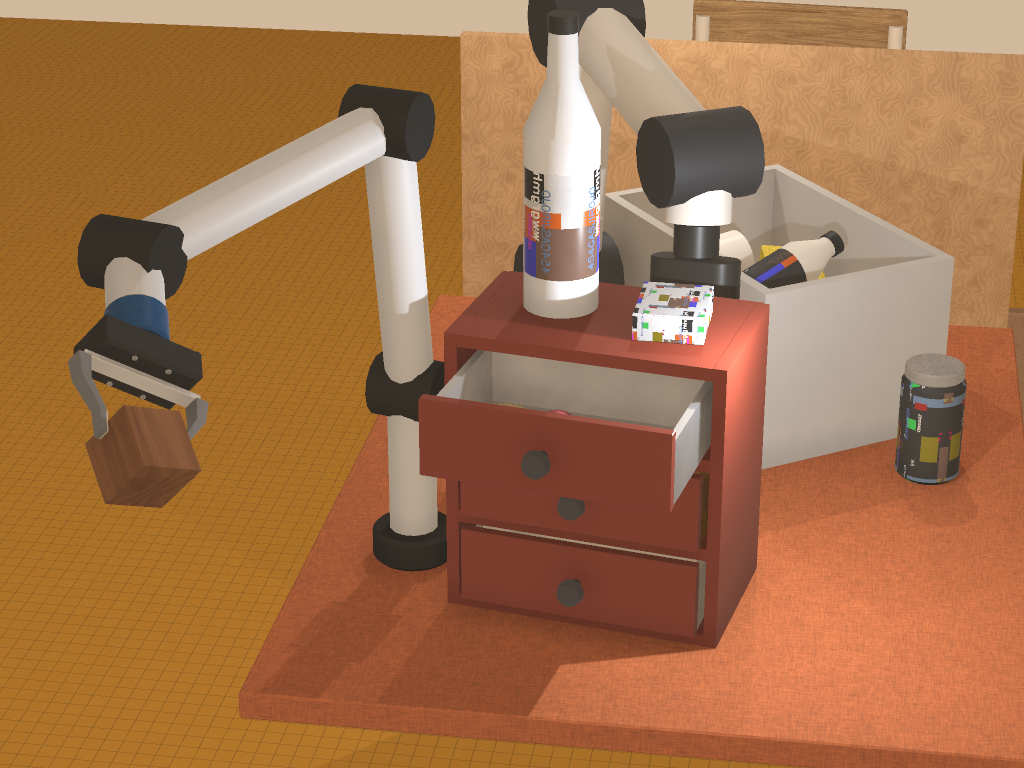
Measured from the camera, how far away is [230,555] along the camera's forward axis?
13.724ft

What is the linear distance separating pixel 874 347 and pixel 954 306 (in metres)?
0.674

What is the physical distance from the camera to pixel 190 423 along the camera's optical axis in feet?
6.421

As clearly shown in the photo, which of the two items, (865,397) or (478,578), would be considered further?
(865,397)

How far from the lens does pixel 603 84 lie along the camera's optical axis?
2.561 m

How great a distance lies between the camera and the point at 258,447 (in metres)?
4.599

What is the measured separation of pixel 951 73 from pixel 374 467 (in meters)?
1.058

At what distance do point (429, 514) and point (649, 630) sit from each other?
0.940ft

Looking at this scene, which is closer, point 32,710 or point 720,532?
point 720,532

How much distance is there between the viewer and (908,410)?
2.578m

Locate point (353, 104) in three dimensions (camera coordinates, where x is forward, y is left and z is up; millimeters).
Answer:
(2198, 153, 270)

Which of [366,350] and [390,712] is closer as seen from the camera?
[390,712]

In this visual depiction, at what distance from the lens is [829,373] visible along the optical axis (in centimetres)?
263.5

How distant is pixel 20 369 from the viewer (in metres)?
4.956

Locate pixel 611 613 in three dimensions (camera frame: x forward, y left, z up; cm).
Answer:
(228.5, -10.0, -23.1)

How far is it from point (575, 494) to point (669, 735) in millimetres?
247

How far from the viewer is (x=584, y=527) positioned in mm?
2256
